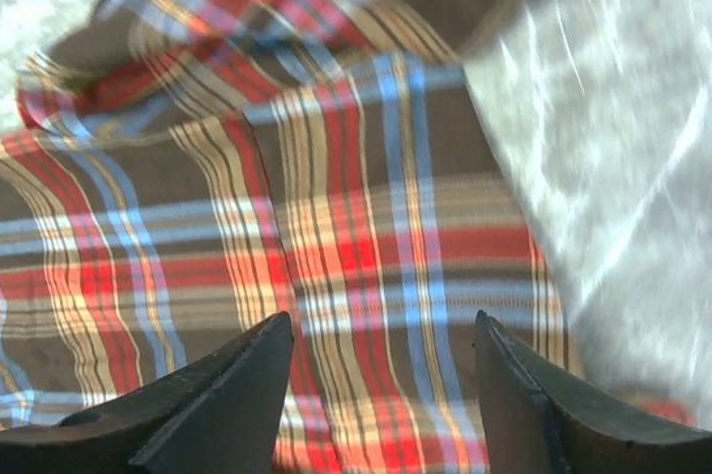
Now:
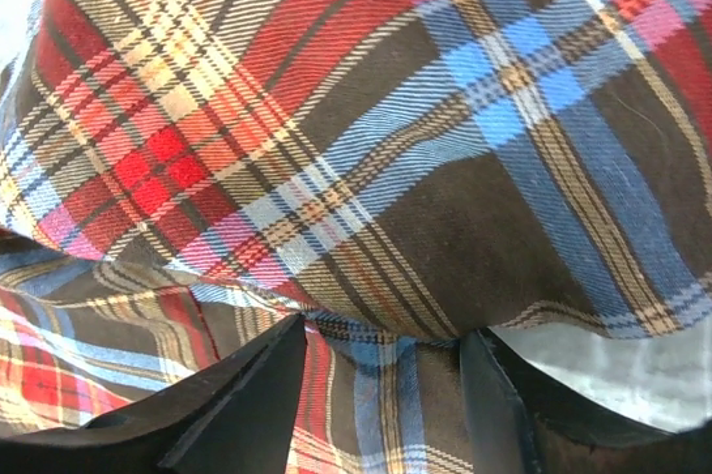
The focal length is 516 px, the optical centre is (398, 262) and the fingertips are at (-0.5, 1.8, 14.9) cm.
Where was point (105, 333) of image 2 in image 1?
[165, 189]
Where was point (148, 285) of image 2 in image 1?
[213, 111]
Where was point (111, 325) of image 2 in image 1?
[172, 173]
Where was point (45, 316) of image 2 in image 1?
[109, 192]
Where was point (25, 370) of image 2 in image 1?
[82, 270]
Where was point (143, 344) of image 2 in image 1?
[197, 189]
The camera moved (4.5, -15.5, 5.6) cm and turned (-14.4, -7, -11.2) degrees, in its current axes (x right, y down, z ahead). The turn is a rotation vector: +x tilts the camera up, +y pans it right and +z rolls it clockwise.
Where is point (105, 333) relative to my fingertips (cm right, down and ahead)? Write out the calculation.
Same point in image 1: (165, 189)
Lens distortion: small
Corrected for the turn = (165, 189) rotated by (14.4, 7, 11.2) degrees = (254, 15)
Disparity in y = 15 − 333 = -318 px
Pixels from centre = 15 − 262 = -247 px
Depth = (focal length × move down − pixels from centre × move ahead) / disparity = (516 × (-15.5) − (-247) × 5.6) / (-318) = (-7998 − (-1383.2)) / (-318) = -6614.8 / (-318) = 20.8 cm
Right of the camera ≈ -12.0 cm
Down from the camera ≈ 2.9 cm
From the fingertips = (right, down, depth) − fingertips = (-12.0, 2.9, 20.8) − (-0.5, 1.8, 14.9) = (-11.5, 1.1, 5.9) cm
Would closing now pinch that exact spot? no
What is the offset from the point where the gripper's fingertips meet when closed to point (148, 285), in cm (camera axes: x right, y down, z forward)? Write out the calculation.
Same point in image 1: (213, 111)
Lens distortion: small
Corrected for the turn = (213, 111) rotated by (14.4, 7, 11.2) degrees = (312, -67)
Disparity in y = -67 − 285 = -352 px
Pixels from centre = -67 − 262 = -329 px
Depth = (focal length × move down − pixels from centre × move ahead) / disparity = (516 × (-15.5) − (-329) × 5.6) / (-352) = (-7998 − (-1842.4)) / (-352) = -6155.6 / (-352) = 17.5 cm
Right of the camera = (x − centre x) × depth / focal length = (148 − 398) × 17.5 / 516 = -8.5 cm
Down from the camera = (y − centre y) × depth / focal length = (285 − 262) × 17.5 / 516 = 0.8 cm
From the fingertips = (right, down, depth) − fingertips = (-8.5, 0.8, 17.5) − (-0.5, 1.8, 14.9) = (-8.0, -1.0, 2.6) cm
Would closing now pinch that exact spot? no
